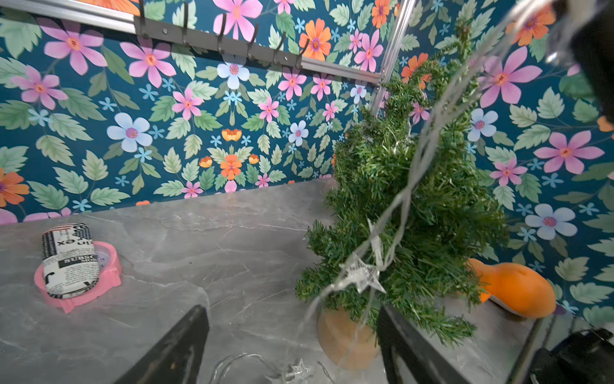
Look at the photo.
Input: Quick sanity check: is the tree closer than 500 mm to the end effector tips? Return JSON.
Output: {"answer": true}
